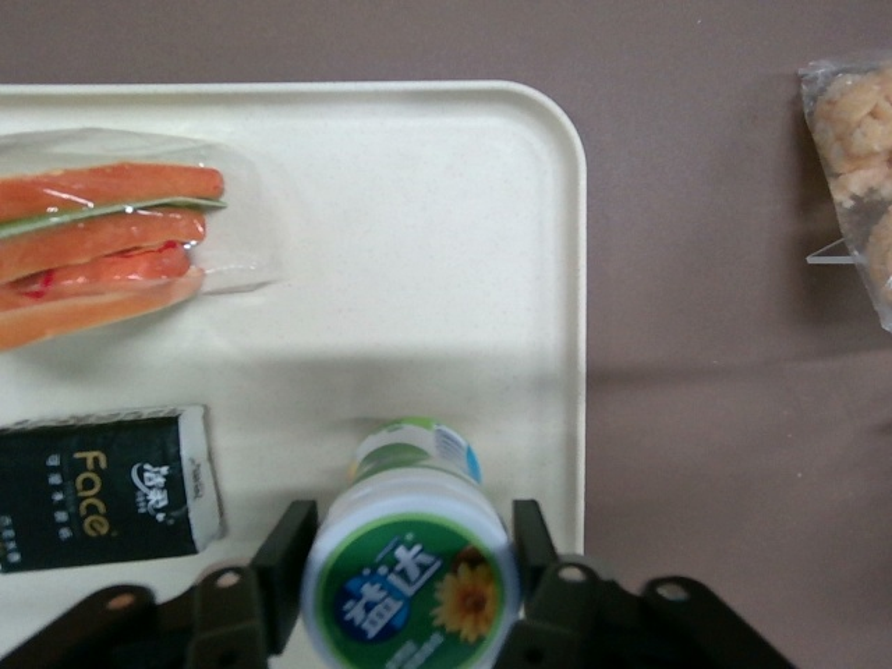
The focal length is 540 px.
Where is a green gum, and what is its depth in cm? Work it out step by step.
Location: (409, 580)
Opposite edges: (312, 546), (512, 546)
Apparent size = 512 − 312 = 200 px
Real size ≈ 4.9 cm
Depth = focal length × real size ÷ apparent size = 540 × 4.9 ÷ 200 = 13.2 cm
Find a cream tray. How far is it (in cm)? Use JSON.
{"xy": [418, 251], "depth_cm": 21.4}
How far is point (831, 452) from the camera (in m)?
0.230
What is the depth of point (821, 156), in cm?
20.4
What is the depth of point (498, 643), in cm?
13.3
